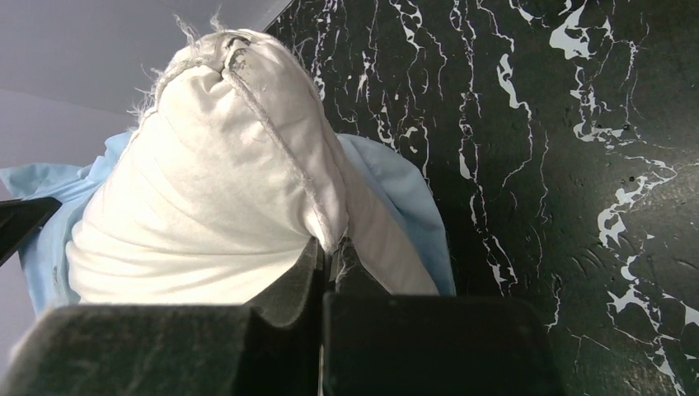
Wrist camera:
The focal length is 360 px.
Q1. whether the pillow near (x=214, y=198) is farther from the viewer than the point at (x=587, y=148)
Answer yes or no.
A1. No

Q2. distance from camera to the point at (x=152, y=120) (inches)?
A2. The depth is 5.6 in.

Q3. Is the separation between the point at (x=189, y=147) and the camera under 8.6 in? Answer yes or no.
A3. Yes

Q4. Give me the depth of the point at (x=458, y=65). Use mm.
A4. It's roughly 348 mm from the lens.

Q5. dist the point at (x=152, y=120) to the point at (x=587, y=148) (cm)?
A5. It comes to 28.5 cm.

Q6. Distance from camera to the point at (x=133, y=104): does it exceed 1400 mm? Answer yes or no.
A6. No

